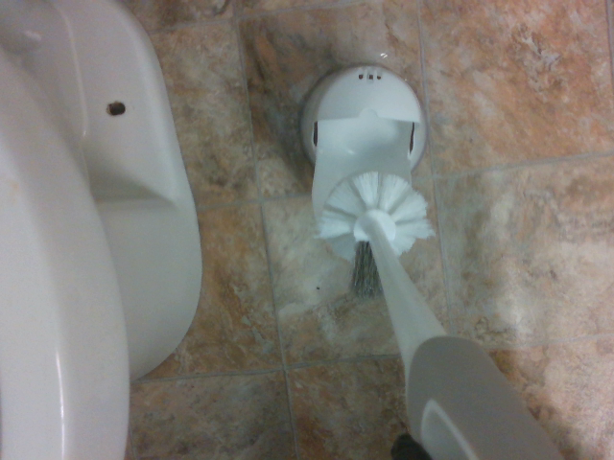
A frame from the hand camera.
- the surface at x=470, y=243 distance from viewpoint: 61.0 centimetres
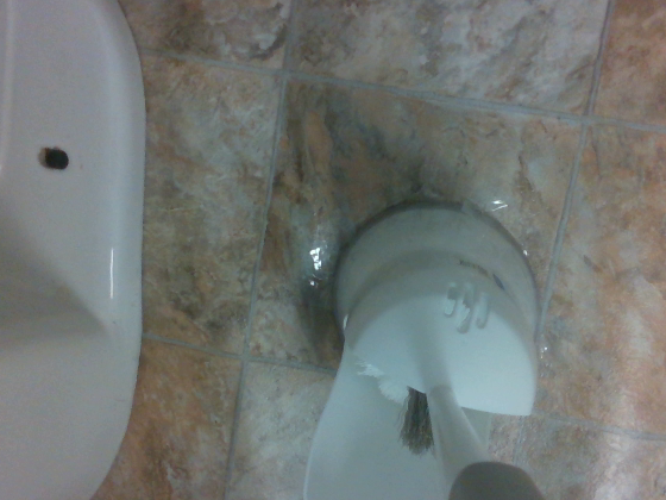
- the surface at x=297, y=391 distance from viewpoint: 40.0 centimetres
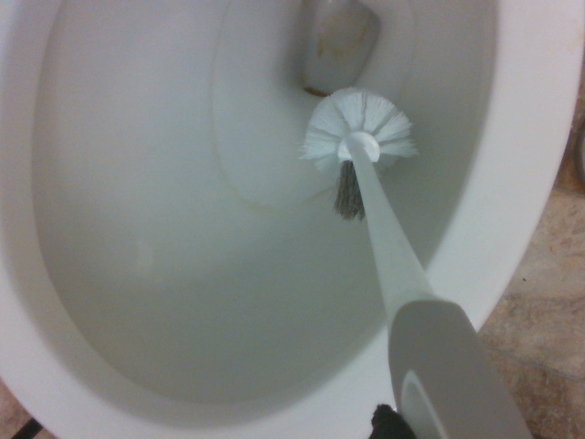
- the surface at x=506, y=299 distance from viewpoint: 61.0 centimetres
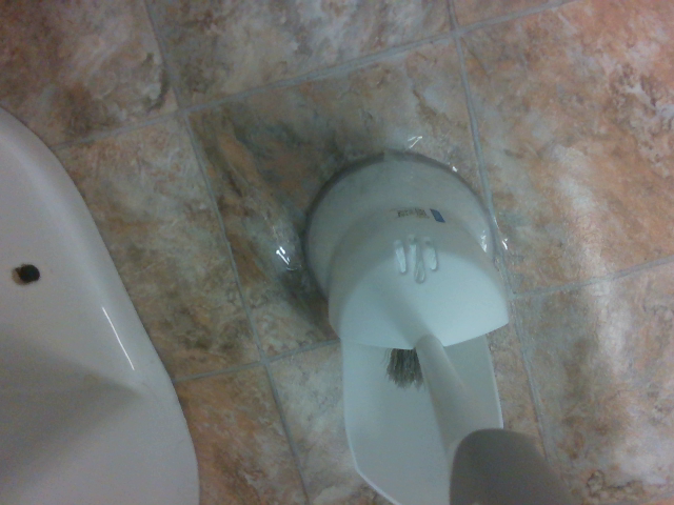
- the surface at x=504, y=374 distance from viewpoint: 39.6 centimetres
